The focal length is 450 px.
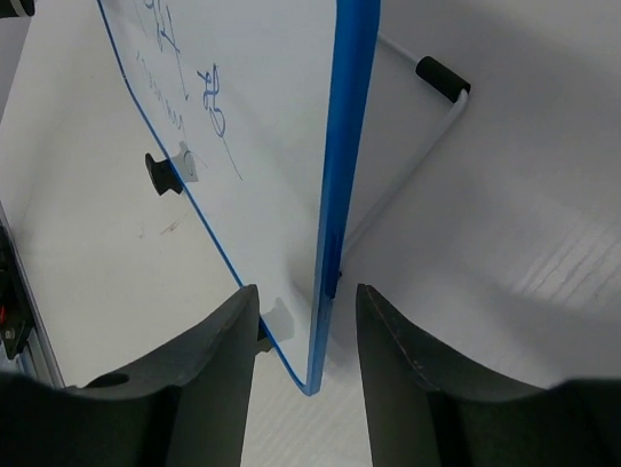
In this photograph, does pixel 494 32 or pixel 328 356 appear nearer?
pixel 494 32

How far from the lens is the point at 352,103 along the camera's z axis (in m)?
0.09

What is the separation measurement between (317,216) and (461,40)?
0.464ft

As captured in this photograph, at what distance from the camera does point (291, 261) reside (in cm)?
15.9

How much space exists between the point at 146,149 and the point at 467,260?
297 millimetres

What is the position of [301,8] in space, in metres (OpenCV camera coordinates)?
(-0.002, -0.043, 0.085)

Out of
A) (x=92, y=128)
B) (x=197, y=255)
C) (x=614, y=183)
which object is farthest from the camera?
(x=92, y=128)

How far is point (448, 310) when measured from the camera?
0.657 feet

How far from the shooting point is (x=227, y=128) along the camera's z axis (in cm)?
16.5

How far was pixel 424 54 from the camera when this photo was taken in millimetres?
219

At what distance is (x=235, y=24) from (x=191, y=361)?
88 mm

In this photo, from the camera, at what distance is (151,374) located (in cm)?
7.5

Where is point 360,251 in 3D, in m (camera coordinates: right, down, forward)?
(0.026, 0.009, 0.233)

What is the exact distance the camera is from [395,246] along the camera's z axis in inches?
8.68

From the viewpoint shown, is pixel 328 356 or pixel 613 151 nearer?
pixel 613 151

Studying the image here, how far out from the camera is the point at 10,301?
21.67 inches

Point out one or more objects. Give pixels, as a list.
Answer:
- thin wire stand [435, 137]

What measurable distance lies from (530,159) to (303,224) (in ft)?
0.37
